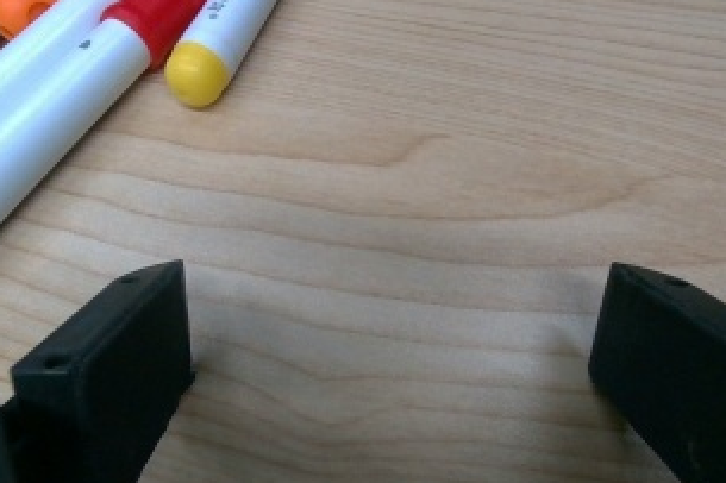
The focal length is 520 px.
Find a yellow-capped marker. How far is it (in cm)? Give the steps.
Pixel: (213, 48)
Edge pixels: (194, 20), (245, 50)
Size in the image = sqrt((245 - 194)^2 + (50 - 20)^2) = 59 px
Actual size: about 1.4 cm
Depth = focal length * actual size / size in the image = 520 * 1.4 / 59 = 12.3 cm
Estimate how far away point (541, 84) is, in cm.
13.8
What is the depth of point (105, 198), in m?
0.12
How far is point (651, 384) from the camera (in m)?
0.08
